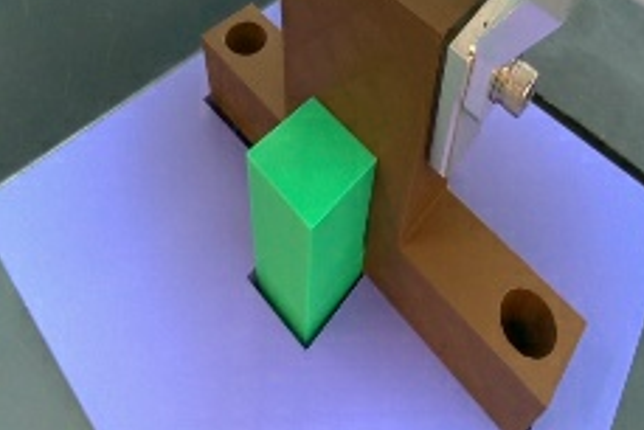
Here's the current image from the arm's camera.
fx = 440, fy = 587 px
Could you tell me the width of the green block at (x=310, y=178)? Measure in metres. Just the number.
0.039
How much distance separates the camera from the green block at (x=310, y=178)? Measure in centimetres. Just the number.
13.5
